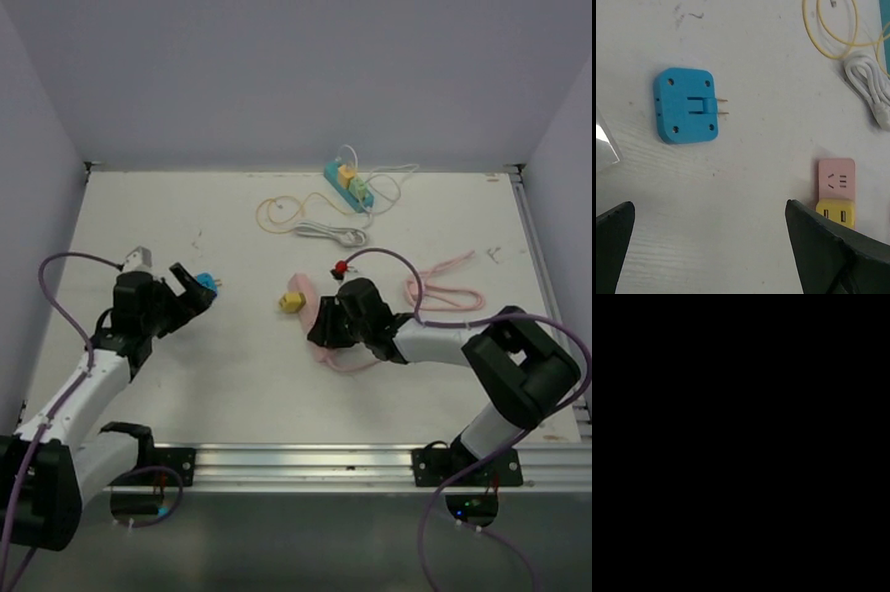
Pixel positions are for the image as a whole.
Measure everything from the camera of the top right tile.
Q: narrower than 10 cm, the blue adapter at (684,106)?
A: yes
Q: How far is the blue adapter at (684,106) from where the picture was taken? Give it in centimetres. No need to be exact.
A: 22
